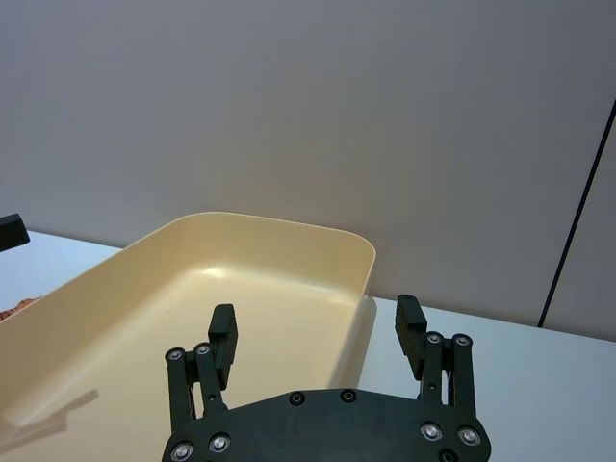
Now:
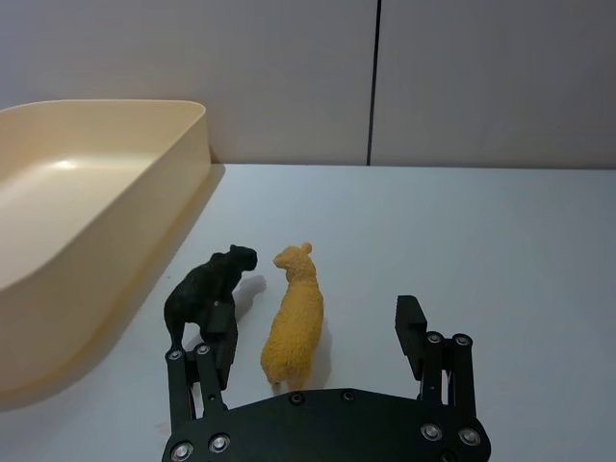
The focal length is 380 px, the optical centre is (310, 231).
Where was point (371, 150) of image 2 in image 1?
[546, 312]
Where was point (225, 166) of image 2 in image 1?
[376, 302]
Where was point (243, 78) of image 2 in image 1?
[418, 219]
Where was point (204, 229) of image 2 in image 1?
hidden
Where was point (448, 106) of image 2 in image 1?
out of view
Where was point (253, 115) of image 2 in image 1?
[418, 256]
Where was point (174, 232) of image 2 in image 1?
hidden
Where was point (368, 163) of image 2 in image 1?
[540, 324]
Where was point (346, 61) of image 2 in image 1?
[541, 219]
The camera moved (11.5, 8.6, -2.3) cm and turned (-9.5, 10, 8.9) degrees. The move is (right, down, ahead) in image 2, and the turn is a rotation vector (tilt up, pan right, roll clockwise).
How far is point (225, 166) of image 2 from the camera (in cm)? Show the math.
In image 1: (376, 302)
Lens distortion: small
With the camera's turn undone = (376, 302) rotated by (9.5, -10, -8.9) degrees = (314, 232)
Shift in x = 314 - 225 = 89 px
Pixels from centre = 314 - 310 = 4 px
Depth = (focal length * move right - pixels from centre * move ahead) / shift = (380 * 11.5 - 4 * (-2.3)) / 89 = (4370 - (-9.2)) / 89 = 4379.2 / 89 = 49.2 cm
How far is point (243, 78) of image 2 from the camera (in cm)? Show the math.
In image 1: (418, 219)
Lens distortion: small
With the camera's turn undone = (418, 219) rotated by (9.5, -10, -8.9) degrees = (343, 145)
Shift in x = 343 - 243 = 100 px
Pixels from centre = 343 - 310 = 33 px
Depth = (focal length * move right - pixels from centre * move ahead) / shift = (380 * 11.5 - 33 * (-2.3)) / 100 = (4370 - (-75.9)) / 100 = 4445.9 / 100 = 44.5 cm
